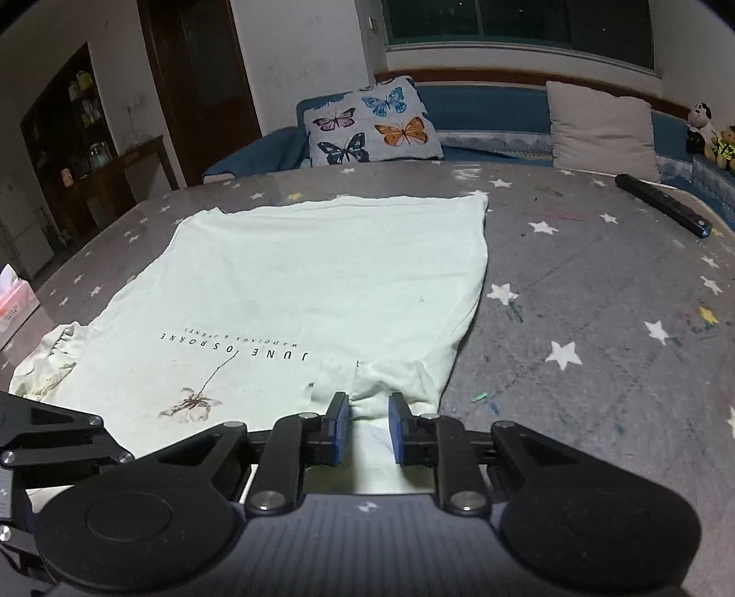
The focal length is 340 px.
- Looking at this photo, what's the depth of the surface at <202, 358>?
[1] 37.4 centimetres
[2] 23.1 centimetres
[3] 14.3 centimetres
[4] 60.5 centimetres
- [2]
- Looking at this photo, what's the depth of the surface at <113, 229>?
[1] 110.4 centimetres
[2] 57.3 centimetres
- [2]
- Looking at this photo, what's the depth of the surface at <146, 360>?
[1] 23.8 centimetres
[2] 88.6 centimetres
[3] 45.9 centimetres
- [1]
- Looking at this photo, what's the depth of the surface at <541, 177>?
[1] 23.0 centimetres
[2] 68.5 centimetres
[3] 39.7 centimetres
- [3]
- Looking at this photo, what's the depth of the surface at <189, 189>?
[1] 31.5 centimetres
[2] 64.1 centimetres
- [2]
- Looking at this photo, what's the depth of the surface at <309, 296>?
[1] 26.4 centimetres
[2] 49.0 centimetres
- [1]
